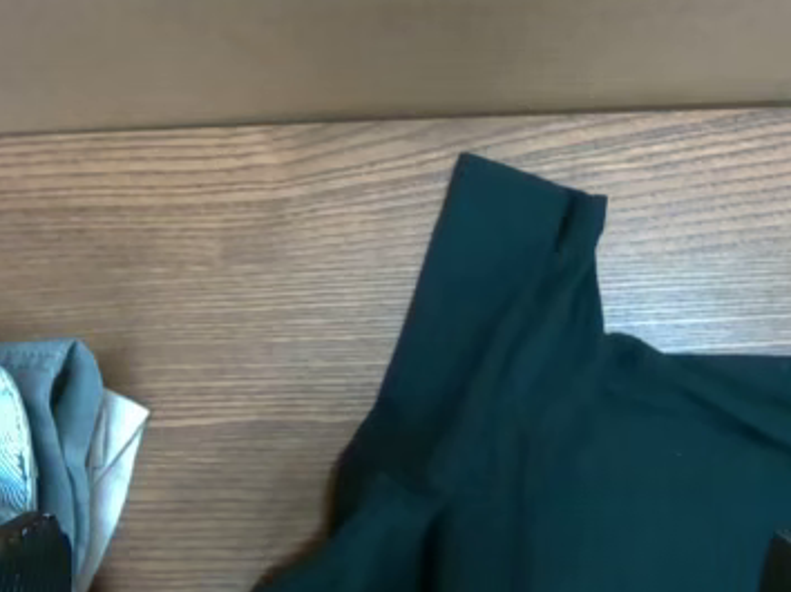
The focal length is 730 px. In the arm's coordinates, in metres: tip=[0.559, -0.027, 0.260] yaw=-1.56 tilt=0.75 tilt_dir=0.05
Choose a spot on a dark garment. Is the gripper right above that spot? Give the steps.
Dark garment: at (577, 472)
Spot straight below the gripper: (433, 528)
Offset right in the picture ≈ 0.069 m
Offset up in the picture ≈ 0.025 m
Picture right, in the arm's axes = (cos(yaw), sin(yaw)) = (cos(-1.56), sin(-1.56)) = (0.011, -1.000)
Picture up, in the arm's axes = (-sin(yaw), cos(yaw)) = (1.000, 0.011)
Move = offset right × picture right + offset up × picture up = 0.069 × (0.011, -1.000) + 0.025 × (1.000, 0.011) = (0.026, -0.069) m
New position = tip + move = (0.559, -0.027) + (0.026, -0.069) = (0.585, -0.096) m
Distance to move = √(0.026² + (-0.069)²) = 0.074 m
Lined up (within 0.02 m)? 0.074 ≥ 0.02, so no
